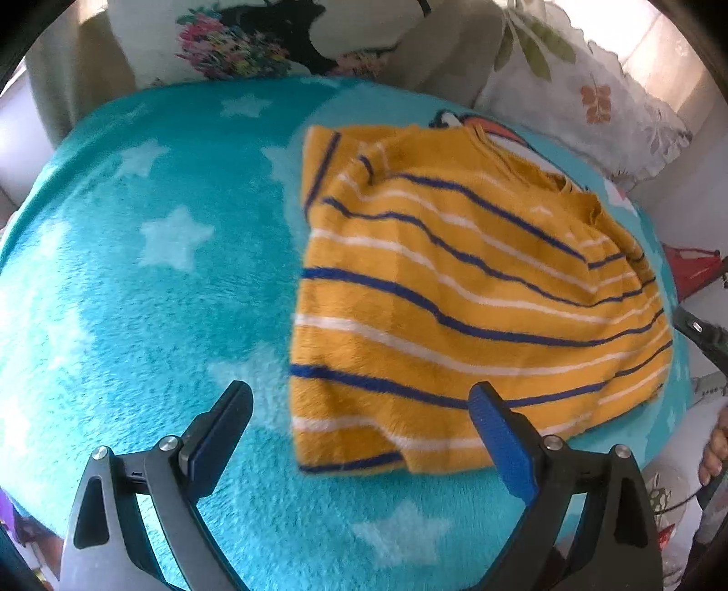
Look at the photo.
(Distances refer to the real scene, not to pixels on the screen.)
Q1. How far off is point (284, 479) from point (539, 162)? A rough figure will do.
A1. 45 centimeters

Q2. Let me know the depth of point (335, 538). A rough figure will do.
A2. 11 centimeters

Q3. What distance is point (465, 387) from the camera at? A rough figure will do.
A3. 14 centimeters

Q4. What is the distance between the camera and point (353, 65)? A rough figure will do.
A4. 25 centimeters

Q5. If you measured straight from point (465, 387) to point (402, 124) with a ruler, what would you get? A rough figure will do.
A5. 26 centimeters

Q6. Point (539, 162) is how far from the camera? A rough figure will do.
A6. 30 centimeters

